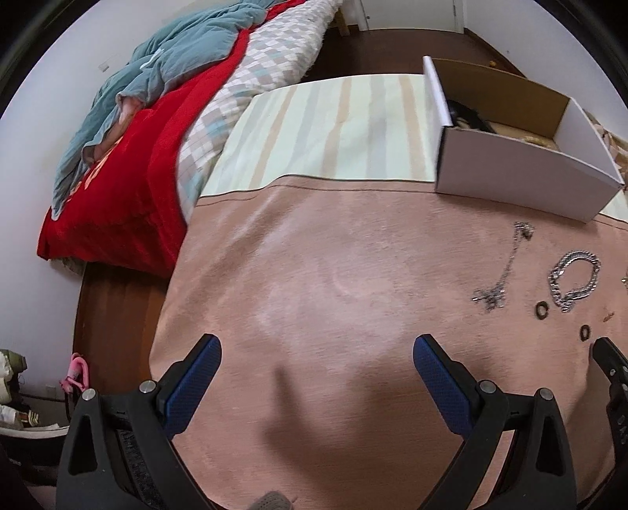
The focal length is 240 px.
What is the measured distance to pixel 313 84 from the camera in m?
0.27

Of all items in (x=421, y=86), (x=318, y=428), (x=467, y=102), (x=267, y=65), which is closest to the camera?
(x=318, y=428)

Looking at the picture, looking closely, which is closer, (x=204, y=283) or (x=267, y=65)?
(x=204, y=283)

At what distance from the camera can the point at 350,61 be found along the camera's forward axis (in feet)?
3.39

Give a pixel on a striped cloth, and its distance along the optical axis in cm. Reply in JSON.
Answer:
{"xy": [334, 130], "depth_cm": 21.7}

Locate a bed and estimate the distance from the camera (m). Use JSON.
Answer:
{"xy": [137, 137], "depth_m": 0.280}

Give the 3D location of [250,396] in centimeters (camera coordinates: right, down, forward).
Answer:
(-4.8, 9.7, 15.5)

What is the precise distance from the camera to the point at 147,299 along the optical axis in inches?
32.48

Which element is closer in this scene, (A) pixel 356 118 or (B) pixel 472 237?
(B) pixel 472 237

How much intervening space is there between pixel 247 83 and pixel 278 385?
0.42 meters

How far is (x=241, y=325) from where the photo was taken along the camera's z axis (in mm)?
176

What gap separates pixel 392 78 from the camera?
0.23m

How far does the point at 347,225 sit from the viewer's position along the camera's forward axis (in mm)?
179

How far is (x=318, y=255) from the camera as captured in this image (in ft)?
0.58

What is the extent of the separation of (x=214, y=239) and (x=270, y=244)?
6.3 centimetres

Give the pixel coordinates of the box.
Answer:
[522,173]

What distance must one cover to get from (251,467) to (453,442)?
14.9 cm

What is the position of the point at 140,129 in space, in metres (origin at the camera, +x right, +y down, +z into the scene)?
(-0.320, -0.250, 0.298)

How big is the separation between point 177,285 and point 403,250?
20.5 cm

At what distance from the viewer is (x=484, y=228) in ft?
0.48

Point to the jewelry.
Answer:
(575,281)
